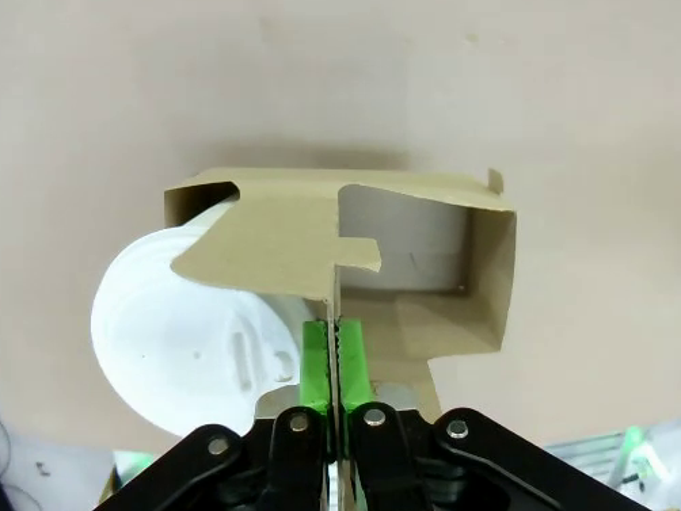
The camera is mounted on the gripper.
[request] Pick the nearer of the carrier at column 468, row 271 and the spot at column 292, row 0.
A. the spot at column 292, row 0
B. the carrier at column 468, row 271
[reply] A.
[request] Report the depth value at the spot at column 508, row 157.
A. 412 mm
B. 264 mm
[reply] A.
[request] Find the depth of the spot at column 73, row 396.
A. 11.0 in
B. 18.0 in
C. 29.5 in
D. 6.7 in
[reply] B.
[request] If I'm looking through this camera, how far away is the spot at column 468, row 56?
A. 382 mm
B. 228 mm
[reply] A.
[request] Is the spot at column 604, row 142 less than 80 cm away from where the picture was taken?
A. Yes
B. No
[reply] A.
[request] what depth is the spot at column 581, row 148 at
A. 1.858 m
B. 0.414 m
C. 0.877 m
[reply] B.
